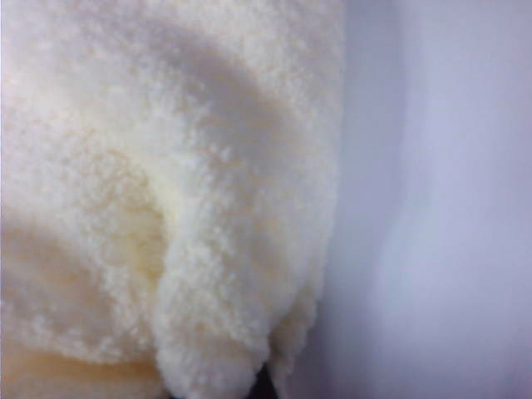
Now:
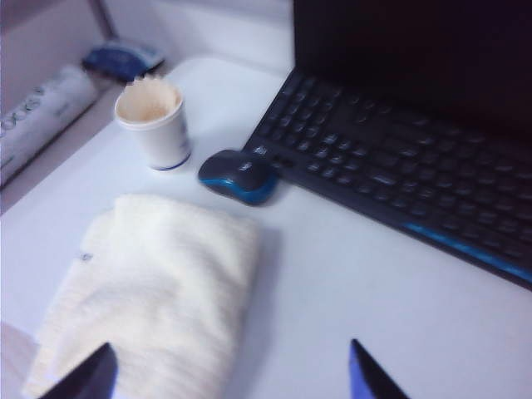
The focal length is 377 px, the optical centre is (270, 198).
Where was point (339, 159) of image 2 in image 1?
out of view
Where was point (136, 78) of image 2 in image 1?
out of view
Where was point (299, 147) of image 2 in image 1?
out of view
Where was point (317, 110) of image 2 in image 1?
out of view
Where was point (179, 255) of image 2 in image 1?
out of view
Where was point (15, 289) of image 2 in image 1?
out of view
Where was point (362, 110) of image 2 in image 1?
out of view
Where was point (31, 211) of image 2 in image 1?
out of view
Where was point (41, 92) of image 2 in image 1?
out of view
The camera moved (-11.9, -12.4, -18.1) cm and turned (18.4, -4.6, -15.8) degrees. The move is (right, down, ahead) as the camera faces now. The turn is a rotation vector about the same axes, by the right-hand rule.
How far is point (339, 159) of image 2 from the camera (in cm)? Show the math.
Match in image 1: out of view, so can't triangulate
Depth by eye: about 42.4 cm
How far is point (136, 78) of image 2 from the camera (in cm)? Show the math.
Match in image 1: out of view, so can't triangulate
Depth by eye: about 65.3 cm
